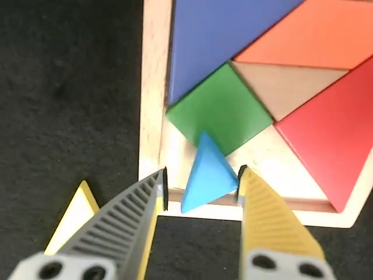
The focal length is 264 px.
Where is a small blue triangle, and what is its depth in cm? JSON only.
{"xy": [208, 169], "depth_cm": 11.6}
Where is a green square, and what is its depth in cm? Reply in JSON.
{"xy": [221, 111], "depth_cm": 11.7}
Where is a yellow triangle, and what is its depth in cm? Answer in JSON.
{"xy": [71, 220], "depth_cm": 15.6}
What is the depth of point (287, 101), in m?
0.121
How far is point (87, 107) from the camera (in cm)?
12.8
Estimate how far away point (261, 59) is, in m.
0.109
